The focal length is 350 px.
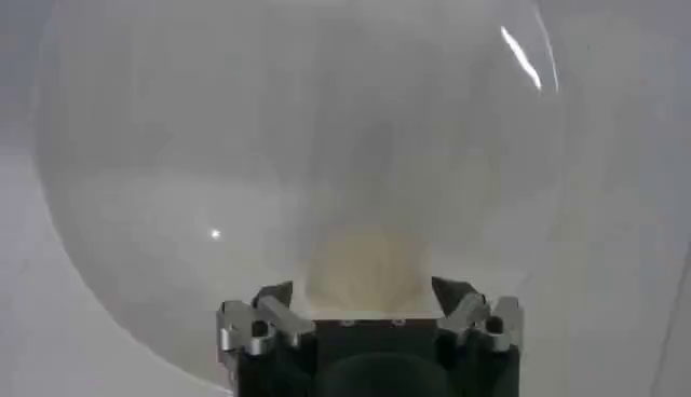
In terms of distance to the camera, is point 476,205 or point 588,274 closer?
point 476,205

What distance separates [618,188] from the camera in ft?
0.91

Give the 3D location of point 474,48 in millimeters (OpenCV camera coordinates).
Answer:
(81, -100, 225)

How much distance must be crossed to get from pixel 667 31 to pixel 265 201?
0.32 meters

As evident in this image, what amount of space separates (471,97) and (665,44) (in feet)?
0.56

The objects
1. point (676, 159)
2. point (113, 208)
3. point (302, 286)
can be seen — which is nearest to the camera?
point (113, 208)

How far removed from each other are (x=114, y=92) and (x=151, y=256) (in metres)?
0.09

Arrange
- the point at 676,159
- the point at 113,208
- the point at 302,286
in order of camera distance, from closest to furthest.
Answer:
the point at 113,208 < the point at 302,286 < the point at 676,159

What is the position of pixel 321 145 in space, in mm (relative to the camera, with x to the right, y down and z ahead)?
(-17, -37, 222)

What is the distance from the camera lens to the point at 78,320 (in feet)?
0.69

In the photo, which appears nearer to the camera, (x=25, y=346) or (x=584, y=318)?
(x=25, y=346)

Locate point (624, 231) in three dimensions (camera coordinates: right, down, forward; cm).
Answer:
(22.7, 2.3, 28.6)

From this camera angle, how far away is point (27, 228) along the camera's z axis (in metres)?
0.20

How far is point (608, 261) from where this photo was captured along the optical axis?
0.29 m

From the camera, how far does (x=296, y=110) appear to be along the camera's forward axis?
215 mm

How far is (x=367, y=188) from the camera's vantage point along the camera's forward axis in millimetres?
232

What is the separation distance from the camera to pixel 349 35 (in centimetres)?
21.2

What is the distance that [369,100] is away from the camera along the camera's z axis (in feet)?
0.73

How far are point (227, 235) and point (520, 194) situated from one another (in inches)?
8.10

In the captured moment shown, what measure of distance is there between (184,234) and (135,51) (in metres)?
0.10

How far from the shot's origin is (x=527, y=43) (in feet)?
0.74

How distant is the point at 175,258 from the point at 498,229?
0.719ft
